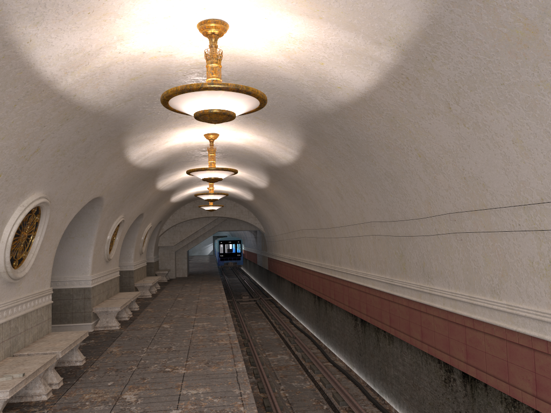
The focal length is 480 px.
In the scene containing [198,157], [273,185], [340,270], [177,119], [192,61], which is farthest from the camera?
[273,185]

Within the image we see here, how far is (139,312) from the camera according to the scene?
13.3m

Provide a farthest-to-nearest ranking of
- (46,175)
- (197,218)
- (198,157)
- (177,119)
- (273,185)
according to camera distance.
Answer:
(197,218) > (273,185) > (198,157) > (177,119) > (46,175)

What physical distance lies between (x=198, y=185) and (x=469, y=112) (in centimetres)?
1427

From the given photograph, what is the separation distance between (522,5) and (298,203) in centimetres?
1005

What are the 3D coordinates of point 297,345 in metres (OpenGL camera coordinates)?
(0.60, -3.72, -12.75)

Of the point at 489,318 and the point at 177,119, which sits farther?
the point at 177,119

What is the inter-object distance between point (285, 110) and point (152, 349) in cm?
493

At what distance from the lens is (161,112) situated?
7172mm

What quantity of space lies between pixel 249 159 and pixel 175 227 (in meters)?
13.4

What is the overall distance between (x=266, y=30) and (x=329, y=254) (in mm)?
7853

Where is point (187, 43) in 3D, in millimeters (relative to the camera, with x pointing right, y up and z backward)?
(-914, 1696, -4955)

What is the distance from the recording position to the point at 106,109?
604cm

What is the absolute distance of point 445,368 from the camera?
6.31 metres

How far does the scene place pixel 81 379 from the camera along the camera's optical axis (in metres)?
6.86

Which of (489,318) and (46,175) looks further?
(46,175)

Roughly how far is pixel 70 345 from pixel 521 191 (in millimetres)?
6188

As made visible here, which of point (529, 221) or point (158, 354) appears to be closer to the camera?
point (529, 221)

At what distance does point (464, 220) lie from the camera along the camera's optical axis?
17.3 feet

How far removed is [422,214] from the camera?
624cm

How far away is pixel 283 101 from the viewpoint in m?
6.70

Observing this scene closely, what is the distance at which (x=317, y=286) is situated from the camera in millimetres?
13292

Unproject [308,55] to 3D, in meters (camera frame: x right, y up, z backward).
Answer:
(0.34, 1.59, -5.04)
